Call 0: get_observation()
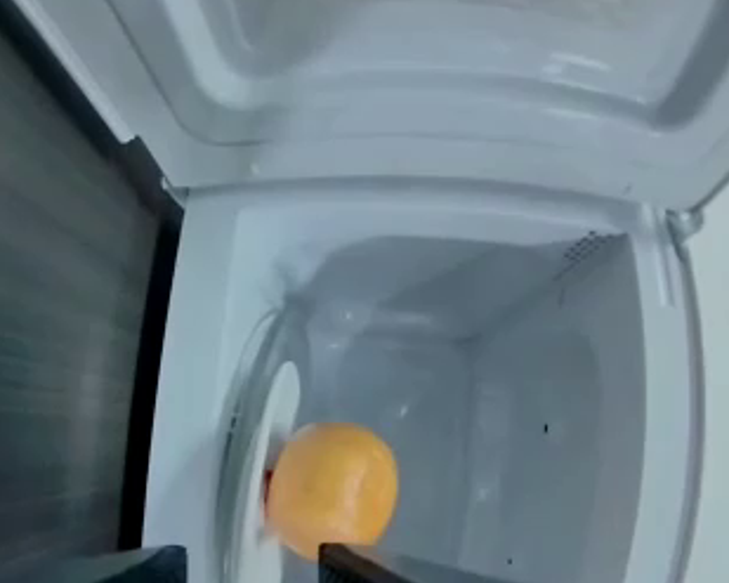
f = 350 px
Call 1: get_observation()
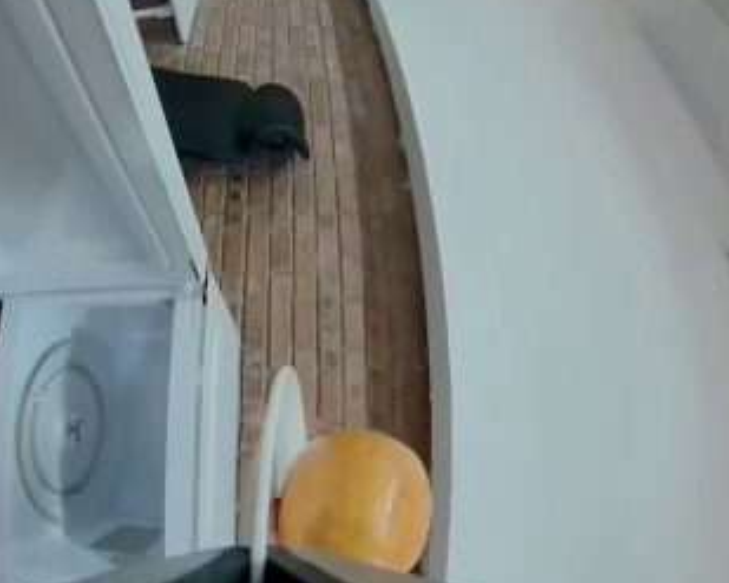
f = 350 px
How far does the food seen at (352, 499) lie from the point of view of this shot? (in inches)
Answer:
About 4.4 in from the camera.
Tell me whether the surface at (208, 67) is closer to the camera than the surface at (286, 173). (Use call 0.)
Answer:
yes
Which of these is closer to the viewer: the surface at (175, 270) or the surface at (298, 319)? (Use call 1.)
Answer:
The surface at (175, 270) is in front.
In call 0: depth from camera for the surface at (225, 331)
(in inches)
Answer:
Estimated at 5.5 in.
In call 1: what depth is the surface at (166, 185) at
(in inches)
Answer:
About 7.9 in.
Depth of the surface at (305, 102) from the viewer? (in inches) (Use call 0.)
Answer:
4.9 in from the camera.
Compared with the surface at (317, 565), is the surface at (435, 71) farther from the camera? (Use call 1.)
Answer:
yes
